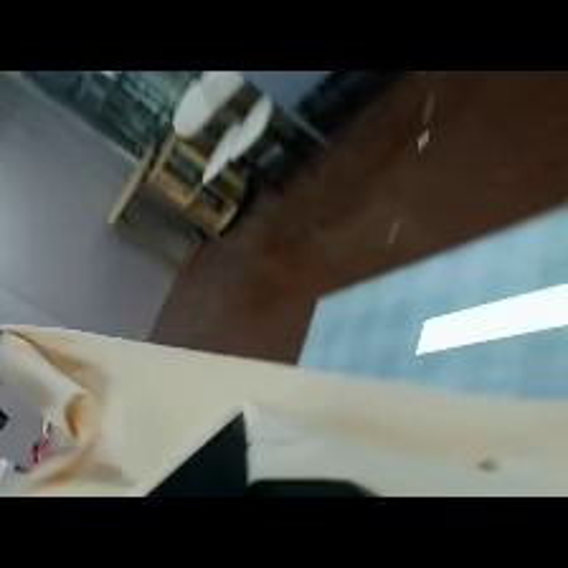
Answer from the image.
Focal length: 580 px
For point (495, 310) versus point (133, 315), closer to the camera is point (495, 310).
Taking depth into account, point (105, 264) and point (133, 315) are 403 mm apart.
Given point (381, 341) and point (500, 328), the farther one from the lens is point (381, 341).
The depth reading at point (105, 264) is 4060 mm.
